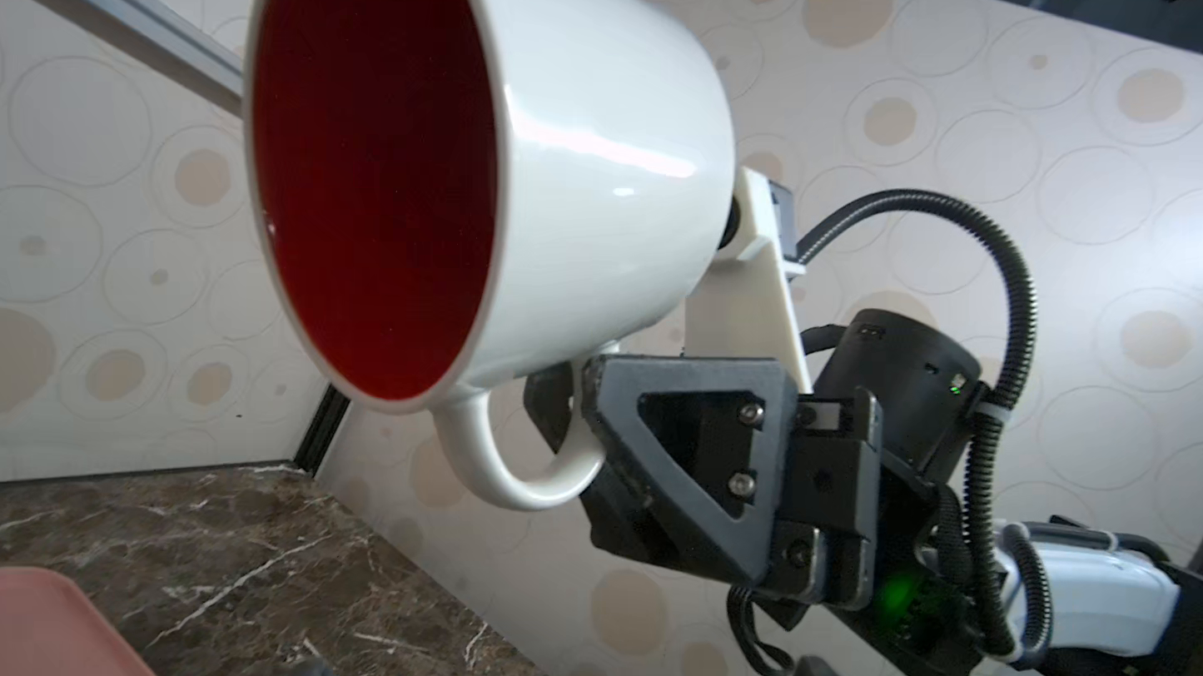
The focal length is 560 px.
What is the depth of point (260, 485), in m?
0.743
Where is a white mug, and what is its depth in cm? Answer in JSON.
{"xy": [552, 210], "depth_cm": 9.0}
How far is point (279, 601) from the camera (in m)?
0.568
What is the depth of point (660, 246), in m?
0.116
